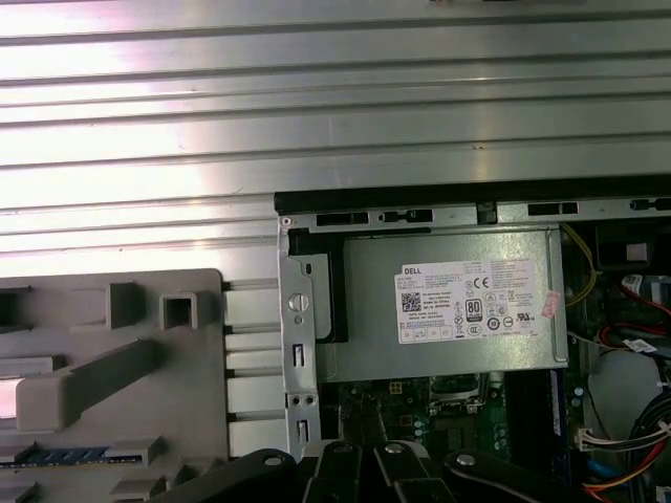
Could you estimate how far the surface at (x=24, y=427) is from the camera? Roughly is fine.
It's roughly 228 mm from the lens.
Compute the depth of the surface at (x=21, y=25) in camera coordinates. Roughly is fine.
Roughly 383 mm from the viewpoint.
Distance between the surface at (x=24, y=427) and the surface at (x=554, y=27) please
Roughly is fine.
Somewhere around 522 mm.
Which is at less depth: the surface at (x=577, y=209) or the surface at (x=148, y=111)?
The nearer one is the surface at (x=577, y=209).
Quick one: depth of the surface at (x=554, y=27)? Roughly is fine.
That's 393 mm.
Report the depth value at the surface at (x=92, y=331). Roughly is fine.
Estimated at 367 mm.
